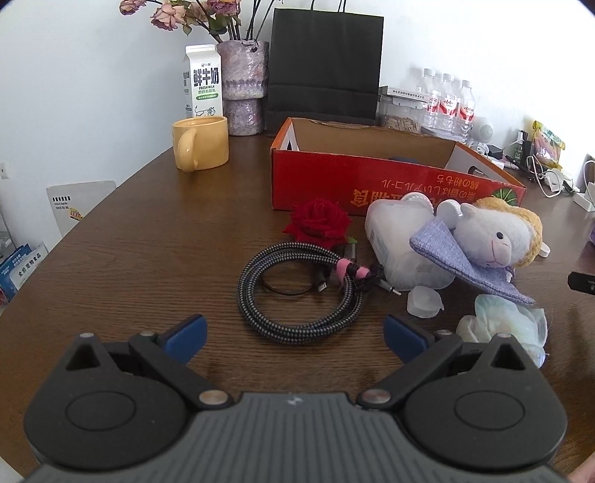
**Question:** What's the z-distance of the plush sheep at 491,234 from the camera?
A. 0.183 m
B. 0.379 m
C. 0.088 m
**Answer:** A

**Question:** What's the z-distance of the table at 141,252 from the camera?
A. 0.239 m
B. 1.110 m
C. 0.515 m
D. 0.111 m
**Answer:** A

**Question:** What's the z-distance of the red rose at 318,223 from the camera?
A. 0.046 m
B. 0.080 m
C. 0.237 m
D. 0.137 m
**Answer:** C

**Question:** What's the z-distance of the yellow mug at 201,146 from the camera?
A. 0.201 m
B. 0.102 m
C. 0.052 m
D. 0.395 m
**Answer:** D

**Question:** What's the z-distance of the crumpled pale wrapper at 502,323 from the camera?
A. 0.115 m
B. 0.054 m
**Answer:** A

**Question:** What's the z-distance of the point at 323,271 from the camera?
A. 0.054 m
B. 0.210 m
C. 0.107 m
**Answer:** B

